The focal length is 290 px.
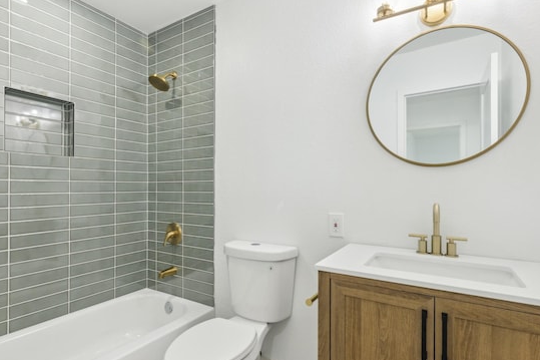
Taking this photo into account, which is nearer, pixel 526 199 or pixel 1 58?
pixel 526 199

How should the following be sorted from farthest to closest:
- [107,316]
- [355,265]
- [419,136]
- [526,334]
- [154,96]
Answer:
[154,96] → [107,316] → [419,136] → [355,265] → [526,334]

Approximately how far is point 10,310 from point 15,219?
0.51m

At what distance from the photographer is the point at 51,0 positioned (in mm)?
1833

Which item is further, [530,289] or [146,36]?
[146,36]

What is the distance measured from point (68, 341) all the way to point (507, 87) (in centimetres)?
269

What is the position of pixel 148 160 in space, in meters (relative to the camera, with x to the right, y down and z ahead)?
(-1.01, -0.16, 2.42)

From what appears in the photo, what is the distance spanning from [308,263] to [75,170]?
1.62 metres

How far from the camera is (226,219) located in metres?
1.98

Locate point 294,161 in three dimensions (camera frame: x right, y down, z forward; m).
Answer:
(0.14, -0.10, 1.74)

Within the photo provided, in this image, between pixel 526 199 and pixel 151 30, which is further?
pixel 151 30

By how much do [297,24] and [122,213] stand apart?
5.86 ft

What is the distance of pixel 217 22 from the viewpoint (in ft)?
6.77

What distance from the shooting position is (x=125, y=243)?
7.30 ft

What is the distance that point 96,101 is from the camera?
206cm

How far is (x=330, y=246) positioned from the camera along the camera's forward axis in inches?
63.2

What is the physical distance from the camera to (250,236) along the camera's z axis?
1.88 meters

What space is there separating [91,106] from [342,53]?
1.68 metres

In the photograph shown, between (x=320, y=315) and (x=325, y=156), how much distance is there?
2.72 ft

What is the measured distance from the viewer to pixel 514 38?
124cm

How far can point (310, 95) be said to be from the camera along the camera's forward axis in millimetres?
1692

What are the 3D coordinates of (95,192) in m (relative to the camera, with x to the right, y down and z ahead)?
(-1.23, 0.09, 2.04)

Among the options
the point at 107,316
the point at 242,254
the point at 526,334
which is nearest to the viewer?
the point at 526,334
